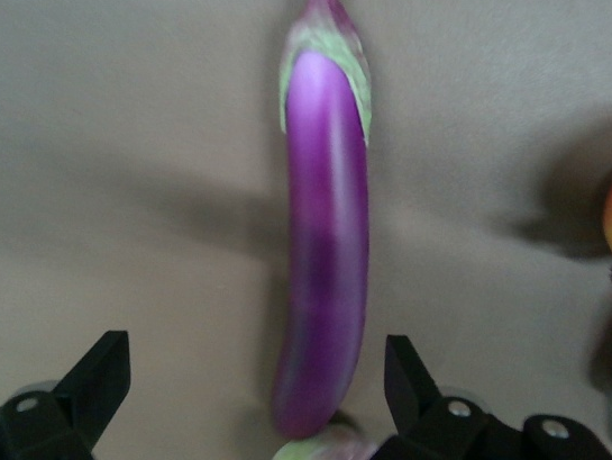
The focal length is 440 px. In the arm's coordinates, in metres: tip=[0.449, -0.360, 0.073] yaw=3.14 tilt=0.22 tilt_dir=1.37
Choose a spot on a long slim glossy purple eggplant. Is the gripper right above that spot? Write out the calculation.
Long slim glossy purple eggplant: at (322, 119)
Spot straight below the gripper: (272, 266)
Gap right in the image ≈ 0.026 m
Gap up in the image ≈ 0.085 m
Image right, in the arm's axes = (cos(yaw), sin(yaw)) = (cos(3.14), sin(3.14)) = (-1.000, 0.002)
Image up, in the arm's axes = (-sin(yaw), cos(yaw)) = (-0.002, -1.000)
Move = gap right × image right + gap up × image up = 0.026 × (-1.000, 0.002) + 0.085 × (-0.002, -1.000) = (-0.026, -0.085) m
Target = tip + move = (0.449, -0.360) + (-0.026, -0.085) = (0.423, -0.445) m
Length of the move = √((-0.026)² + (-0.085)²) = 0.089 m
Lined up (within 0.02 m)? 0.089 ≥ 0.02, so no
